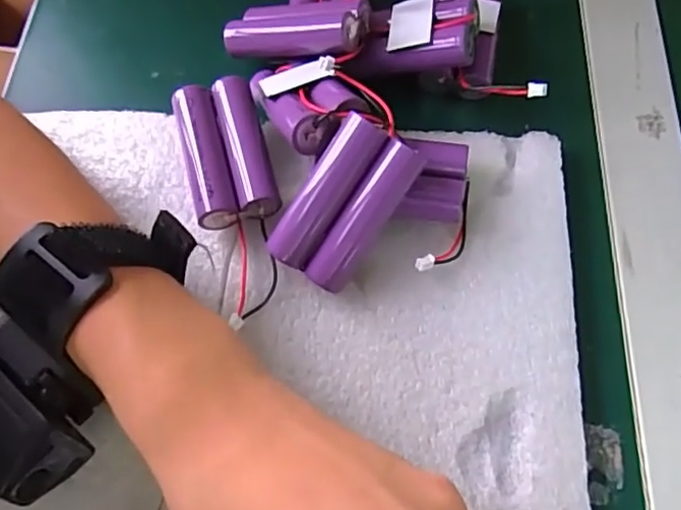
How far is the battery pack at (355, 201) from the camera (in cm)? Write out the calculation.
Edges: (384, 130), (294, 268)
Actual size ~ 6.8 cm
Apparent size = sqrt((384 - 294)**2 + (268 - 130)**2) = 165 px
Focal length ~ 620 px
Depth = focal length * actual size / apparent size = 620 * 6.8 / 165 = 25.6 cm
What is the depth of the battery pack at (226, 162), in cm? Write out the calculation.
Edges: (193, 84), (228, 227)
Actual size ~ 6.6 cm
Apparent size = sqrt((228 - 193)**2 + (227 - 84)**2) = 147 px
Depth = focal length * actual size / apparent size = 620 * 6.6 / 147 = 27.8 cm
